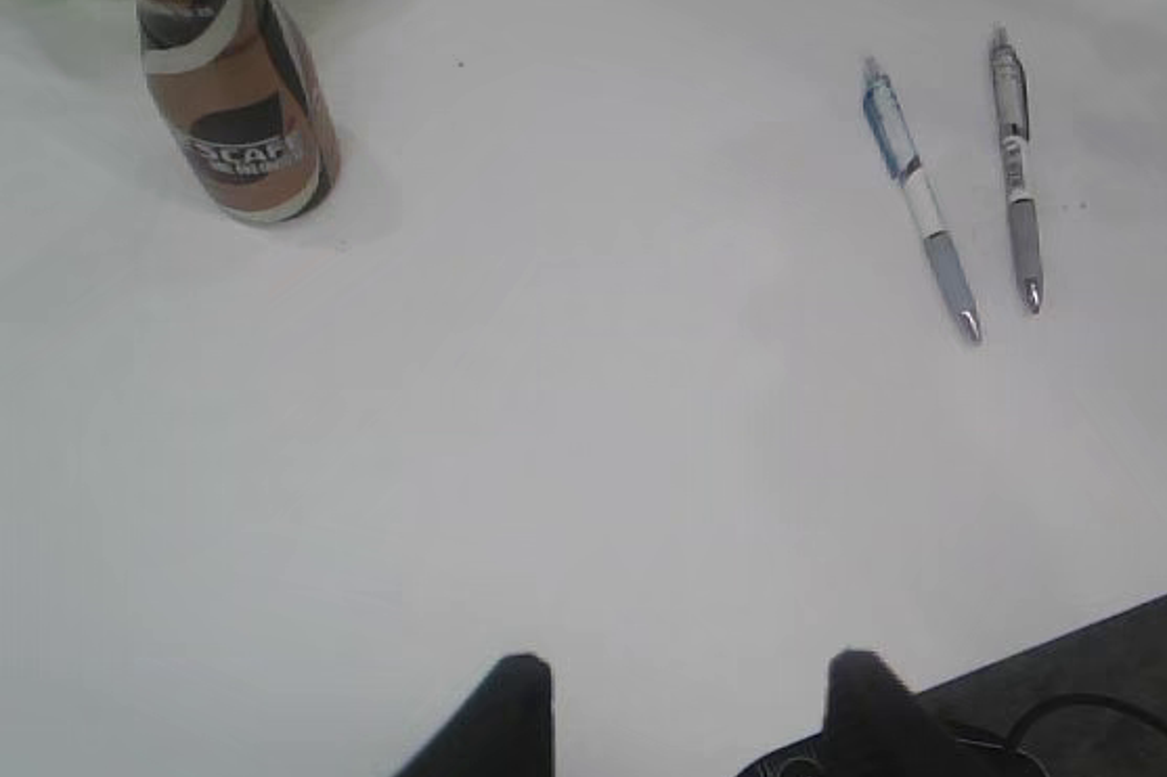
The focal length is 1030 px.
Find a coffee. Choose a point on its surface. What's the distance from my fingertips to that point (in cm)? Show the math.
Where the fingertips would meet: pixel (691, 727), depth ≈ 12.0 cm
Coffee: pixel (237, 112), depth ≈ 35.6 cm
Forward = object depth − fingertip depth = 35.6 − 12.0 = 23.6 cm
Right of the fingertips ≈ -15.1 cm
Down from the fingertips ≈ -15.0 cm
Total distance = √(forward² + right² + down²) = √(23.6² + (-15.1)² + (-15.0)²) = 31.8 cm
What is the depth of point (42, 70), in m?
0.43
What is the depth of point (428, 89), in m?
0.46
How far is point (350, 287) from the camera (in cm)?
43.1
